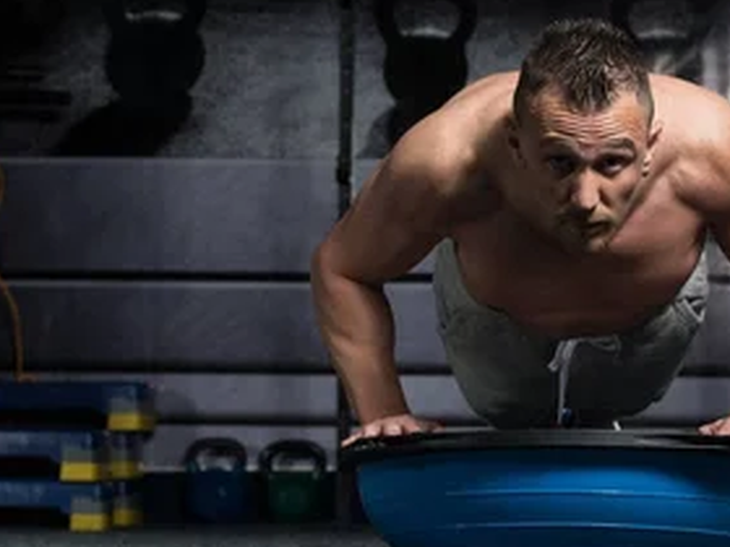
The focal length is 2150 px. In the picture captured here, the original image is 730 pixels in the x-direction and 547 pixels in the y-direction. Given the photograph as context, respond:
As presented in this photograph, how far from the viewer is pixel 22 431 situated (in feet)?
23.7

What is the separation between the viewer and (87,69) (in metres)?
7.78

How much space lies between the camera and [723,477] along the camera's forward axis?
357 cm

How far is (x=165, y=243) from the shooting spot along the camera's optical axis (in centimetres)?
773

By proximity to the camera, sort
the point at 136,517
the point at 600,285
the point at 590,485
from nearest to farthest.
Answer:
the point at 590,485 → the point at 600,285 → the point at 136,517

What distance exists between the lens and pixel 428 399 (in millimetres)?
7650

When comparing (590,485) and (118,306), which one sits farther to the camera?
(118,306)

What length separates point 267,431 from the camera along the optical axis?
7693 mm

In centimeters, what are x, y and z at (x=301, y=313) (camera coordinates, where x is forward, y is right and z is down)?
(767, -23, 14)

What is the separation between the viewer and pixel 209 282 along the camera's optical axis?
7.73 m

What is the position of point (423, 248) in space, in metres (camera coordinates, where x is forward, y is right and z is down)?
(4.03, 0.11, -0.05)

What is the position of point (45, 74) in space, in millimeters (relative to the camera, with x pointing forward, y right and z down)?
(7800, -1136, -711)

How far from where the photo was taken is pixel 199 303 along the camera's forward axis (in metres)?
7.72

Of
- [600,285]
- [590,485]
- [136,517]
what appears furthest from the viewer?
[136,517]

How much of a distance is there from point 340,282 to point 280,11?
382cm

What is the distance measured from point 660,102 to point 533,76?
502 millimetres

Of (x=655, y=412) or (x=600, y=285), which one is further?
(x=655, y=412)

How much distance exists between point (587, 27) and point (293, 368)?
4208mm

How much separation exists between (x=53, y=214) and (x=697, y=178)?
4259mm

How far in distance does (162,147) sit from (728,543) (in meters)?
4.35

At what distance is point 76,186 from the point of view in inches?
305

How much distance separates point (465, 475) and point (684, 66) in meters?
4.34
